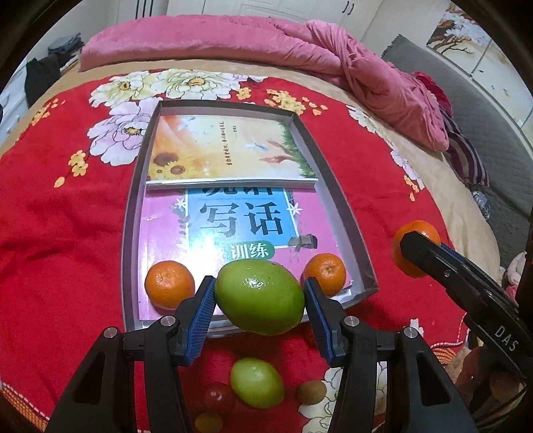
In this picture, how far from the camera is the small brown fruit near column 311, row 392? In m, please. about 0.135 m
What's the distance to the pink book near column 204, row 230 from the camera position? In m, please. about 0.192 m
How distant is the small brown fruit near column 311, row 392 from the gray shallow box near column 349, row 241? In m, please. about 0.166 m
